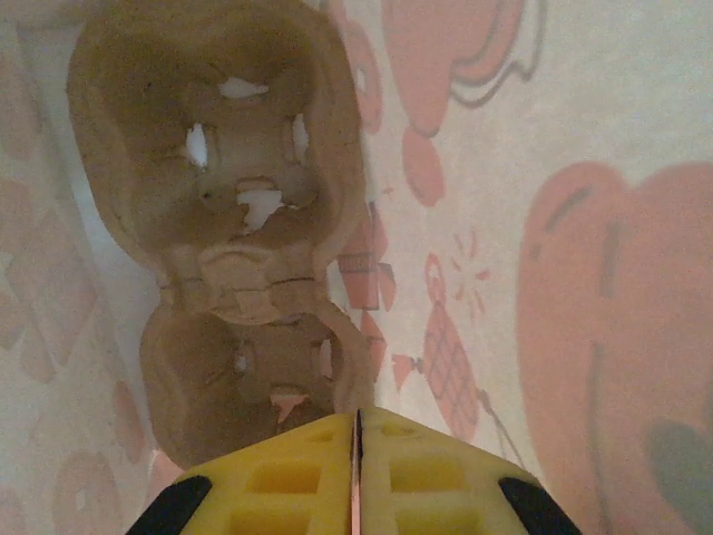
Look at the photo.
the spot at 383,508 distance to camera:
2.2 in
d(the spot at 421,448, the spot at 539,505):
0.8 in
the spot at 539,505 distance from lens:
2.2 in
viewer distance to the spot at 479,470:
2.5 in
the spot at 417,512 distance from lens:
2.3 in
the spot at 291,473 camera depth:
2.8 in
